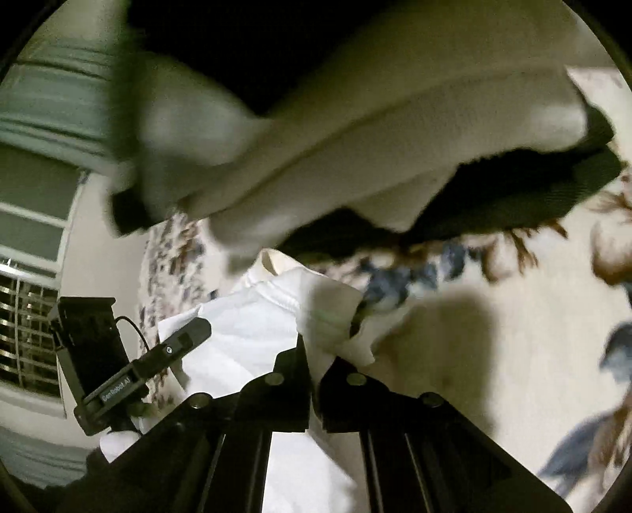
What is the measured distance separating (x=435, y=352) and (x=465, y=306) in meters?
0.04

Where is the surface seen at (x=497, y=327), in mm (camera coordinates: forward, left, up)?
(115, -109, -35)

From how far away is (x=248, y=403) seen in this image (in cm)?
6.6

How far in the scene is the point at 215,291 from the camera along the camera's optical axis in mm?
345

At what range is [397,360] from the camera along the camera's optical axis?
5.95 inches

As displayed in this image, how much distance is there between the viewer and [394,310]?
6.44 inches

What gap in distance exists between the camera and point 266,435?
0.184 ft

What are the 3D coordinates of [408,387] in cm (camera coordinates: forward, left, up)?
(14.1, -6.2, -7.8)

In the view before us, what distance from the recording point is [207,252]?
1.280ft

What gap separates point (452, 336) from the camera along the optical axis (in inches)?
5.26

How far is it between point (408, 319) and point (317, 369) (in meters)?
0.09

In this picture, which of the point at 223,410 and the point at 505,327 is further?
the point at 505,327

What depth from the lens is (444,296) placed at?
143mm

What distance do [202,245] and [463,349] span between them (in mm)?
425

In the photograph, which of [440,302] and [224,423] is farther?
[440,302]

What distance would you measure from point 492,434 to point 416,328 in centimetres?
9.4

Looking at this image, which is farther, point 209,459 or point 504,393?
point 504,393

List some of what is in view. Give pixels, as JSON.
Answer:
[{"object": "window", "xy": [27, 316]}, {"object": "white garment", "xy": [252, 327]}]
